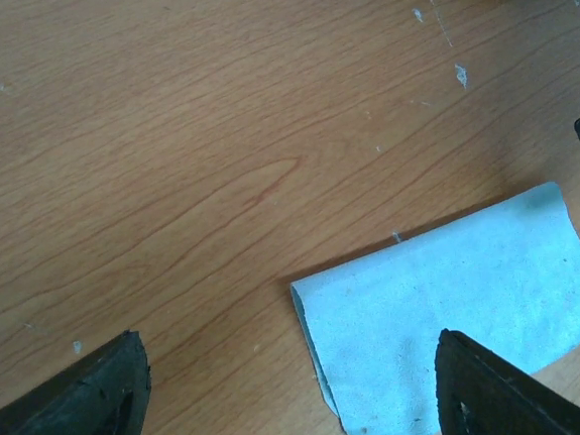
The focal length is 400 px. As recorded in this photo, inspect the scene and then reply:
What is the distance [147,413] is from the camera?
0.443 feet

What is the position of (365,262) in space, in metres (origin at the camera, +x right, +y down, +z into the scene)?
(0.030, 0.018, 0.156)

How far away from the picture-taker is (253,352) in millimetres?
147

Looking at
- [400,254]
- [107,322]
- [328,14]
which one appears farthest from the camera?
[328,14]

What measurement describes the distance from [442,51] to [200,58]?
0.395 feet

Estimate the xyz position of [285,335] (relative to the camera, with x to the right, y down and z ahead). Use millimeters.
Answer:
(-2, 45, 151)

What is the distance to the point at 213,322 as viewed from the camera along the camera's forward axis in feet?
0.48

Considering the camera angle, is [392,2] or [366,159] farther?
[392,2]

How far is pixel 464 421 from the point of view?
81 millimetres

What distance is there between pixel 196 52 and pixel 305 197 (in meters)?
0.08

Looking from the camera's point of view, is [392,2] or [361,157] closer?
[361,157]

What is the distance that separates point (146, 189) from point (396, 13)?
0.15m

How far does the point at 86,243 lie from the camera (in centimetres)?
14.2

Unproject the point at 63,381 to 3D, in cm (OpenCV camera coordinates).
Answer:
(-3.9, 2.8, 6.7)

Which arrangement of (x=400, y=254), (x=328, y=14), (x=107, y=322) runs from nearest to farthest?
(x=107, y=322) → (x=400, y=254) → (x=328, y=14)

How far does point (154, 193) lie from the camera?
15.2 cm

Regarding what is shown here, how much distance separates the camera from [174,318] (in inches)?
5.66

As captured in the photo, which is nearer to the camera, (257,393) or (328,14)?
(257,393)

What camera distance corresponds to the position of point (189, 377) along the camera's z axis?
0.14 m

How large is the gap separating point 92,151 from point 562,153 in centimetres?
22.1

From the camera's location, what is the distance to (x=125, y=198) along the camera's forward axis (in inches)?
5.88

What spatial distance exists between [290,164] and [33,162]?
0.322 ft

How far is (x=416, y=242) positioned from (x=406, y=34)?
0.350ft
